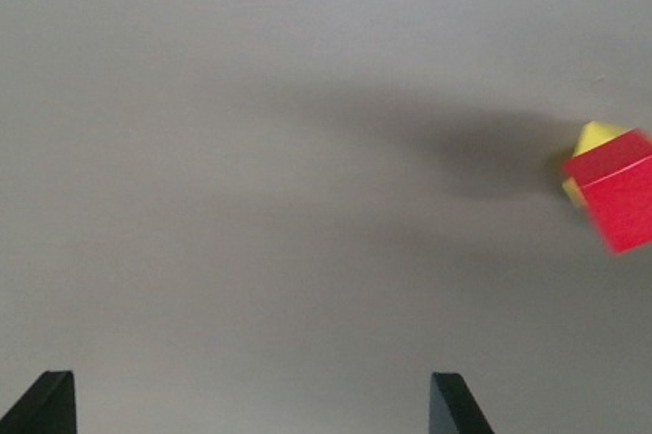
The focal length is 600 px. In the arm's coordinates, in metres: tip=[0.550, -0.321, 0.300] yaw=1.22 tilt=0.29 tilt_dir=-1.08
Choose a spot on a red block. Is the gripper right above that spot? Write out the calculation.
Red block: at (640, 202)
Going straight down, the gripper lands at: (359, 117)
Gap right in the picture ≈ 0.166 m
Gap up in the picture ≈ -0.018 m
Picture right, in the arm's axes = (cos(yaw), sin(yaw)) = (cos(1.22), sin(1.22)) = (0.344, 0.939)
Picture up, in the arm's axes = (-sin(yaw), cos(yaw)) = (-0.939, 0.344)
Move = gap right × picture right + gap up × picture up = 0.166 × (0.344, 0.939) + (-0.018) × (-0.939, 0.344) = (0.074, 0.150) m
New position = tip + move = (0.550, -0.321) + (0.074, 0.150) = (0.624, -0.171) m
Length of the move = √(0.074² + 0.150²) = 0.167 m
Lined up (within 0.02 m)? 0.167 ≥ 0.02, so no
